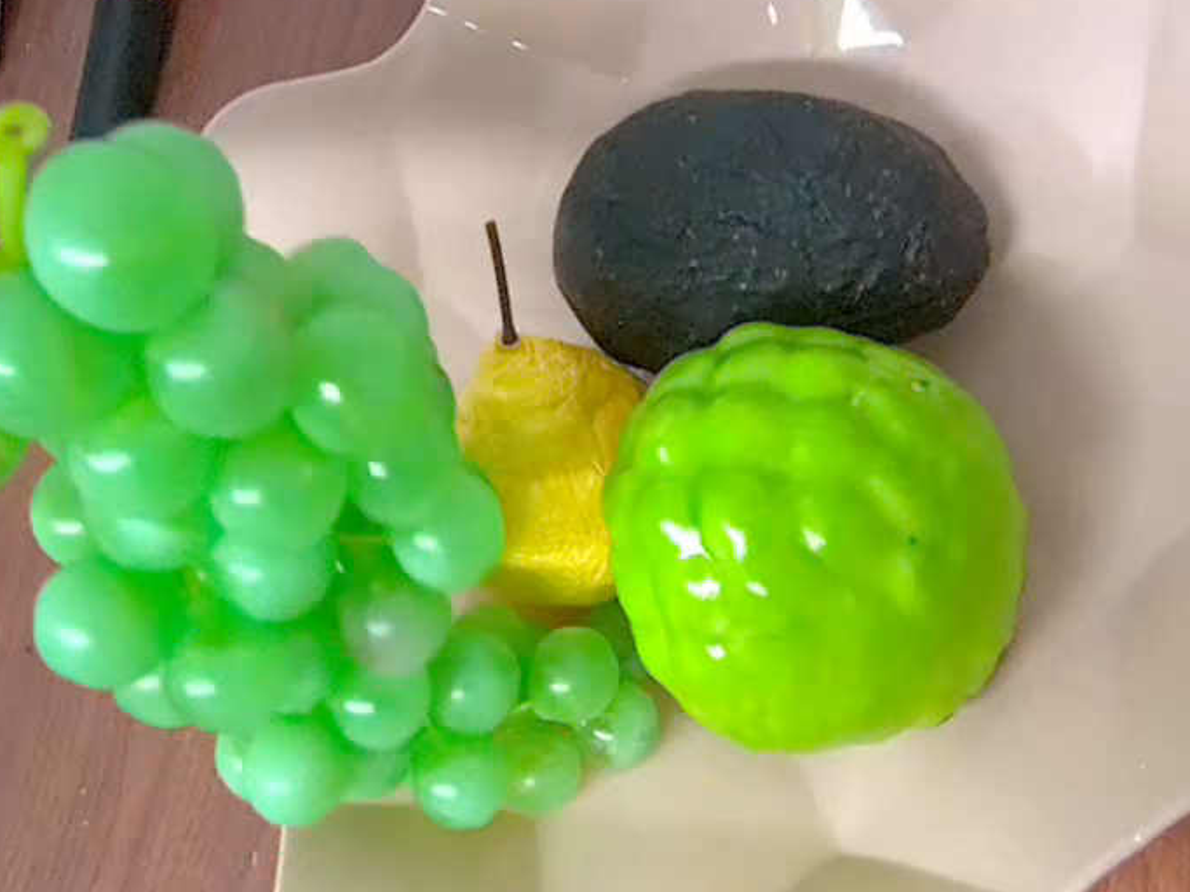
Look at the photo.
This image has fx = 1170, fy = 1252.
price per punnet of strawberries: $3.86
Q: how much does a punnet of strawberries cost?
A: $3.86 per punnet
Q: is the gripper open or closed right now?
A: can't tell, it's not in view
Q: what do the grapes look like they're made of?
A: they look like shiny, slightly see-through plastic or rubber.
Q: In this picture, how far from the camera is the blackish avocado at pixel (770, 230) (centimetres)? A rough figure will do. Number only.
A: 22
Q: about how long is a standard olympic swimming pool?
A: it's 50 metres long.
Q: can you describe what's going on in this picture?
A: a few pieces of what looks like fake fruit are in or over a pale, pinkish-beige dish on a reddish-brown wood-look surface. there's a bunch of green grapes on the left, a yellow pear in the middle, a dark oval fruit above and a shiny bumpy green one on the right.
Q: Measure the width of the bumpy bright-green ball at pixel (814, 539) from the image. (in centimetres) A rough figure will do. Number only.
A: 7
